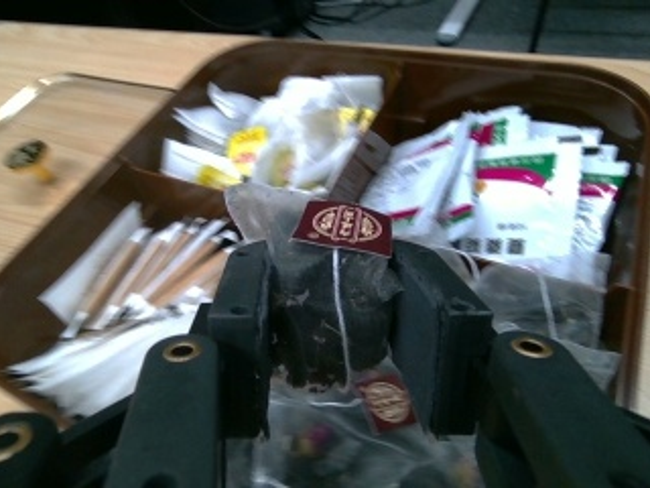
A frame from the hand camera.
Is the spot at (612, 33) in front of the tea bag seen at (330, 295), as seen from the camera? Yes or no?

no

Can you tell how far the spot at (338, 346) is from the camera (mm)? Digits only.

91

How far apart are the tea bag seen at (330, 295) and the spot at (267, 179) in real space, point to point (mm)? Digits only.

154

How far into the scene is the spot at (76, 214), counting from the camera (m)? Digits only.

0.23

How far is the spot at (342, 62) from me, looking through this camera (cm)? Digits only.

28

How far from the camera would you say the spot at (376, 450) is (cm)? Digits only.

15

